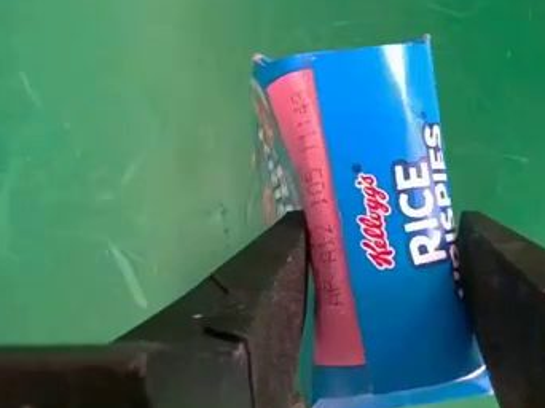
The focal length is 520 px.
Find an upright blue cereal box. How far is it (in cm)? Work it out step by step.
Position in the image: (367, 235)
Edge pixels: (334, 51), (396, 407)
Span in the image = √((396 − 334)² + (407 − 51)²) = 361 px
Physical span ≈ 6.8 cm
Depth = focal length × physical span / span in the image = 520 × 6.8 / 361 = 9.8 cm
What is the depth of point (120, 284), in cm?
21.6
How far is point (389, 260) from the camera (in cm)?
9.7
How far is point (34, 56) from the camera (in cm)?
22.8
